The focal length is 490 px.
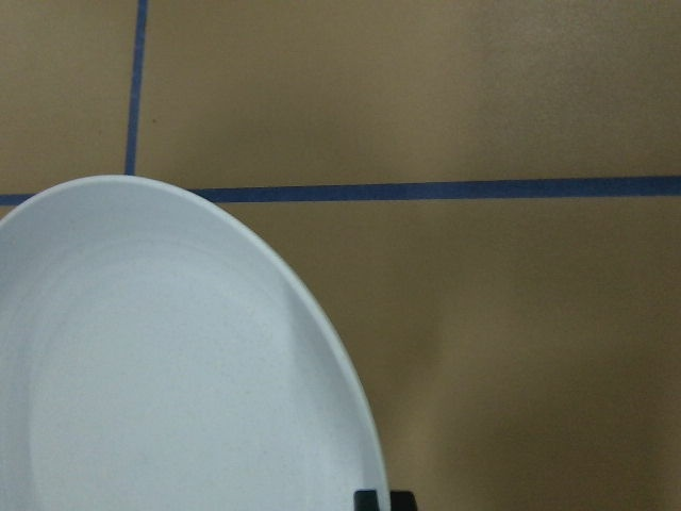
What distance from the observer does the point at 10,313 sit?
209 mm

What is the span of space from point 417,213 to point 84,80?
29.7 cm

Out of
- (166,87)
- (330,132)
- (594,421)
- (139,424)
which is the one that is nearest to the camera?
(139,424)

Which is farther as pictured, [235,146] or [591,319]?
[235,146]

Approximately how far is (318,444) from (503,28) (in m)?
0.245

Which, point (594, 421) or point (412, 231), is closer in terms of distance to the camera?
point (594, 421)

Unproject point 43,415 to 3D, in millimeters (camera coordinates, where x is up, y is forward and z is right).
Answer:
(-69, 210, -128)

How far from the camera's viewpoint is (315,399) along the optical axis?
0.170m

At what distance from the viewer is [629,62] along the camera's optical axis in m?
0.256

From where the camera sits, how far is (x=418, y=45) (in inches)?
11.70

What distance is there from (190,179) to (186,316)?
0.623ft

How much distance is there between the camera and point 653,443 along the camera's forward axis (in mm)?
239

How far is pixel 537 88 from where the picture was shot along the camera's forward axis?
27.1 cm

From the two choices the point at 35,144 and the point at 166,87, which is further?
the point at 35,144

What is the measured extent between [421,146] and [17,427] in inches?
9.74

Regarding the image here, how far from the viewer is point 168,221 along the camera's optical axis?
0.588 feet

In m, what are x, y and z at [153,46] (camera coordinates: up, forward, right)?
(0.157, 0.371, -0.142)

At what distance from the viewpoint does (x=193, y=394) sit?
18.3cm

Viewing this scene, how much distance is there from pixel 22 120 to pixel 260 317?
1.217 ft

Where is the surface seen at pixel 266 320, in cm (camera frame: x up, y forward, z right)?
(-2.4, 17.5, -2.7)

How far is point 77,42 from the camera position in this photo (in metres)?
0.402

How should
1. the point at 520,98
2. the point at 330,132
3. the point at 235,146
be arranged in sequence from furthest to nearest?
the point at 235,146 → the point at 330,132 → the point at 520,98

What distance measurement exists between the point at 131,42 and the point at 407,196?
25.5 centimetres
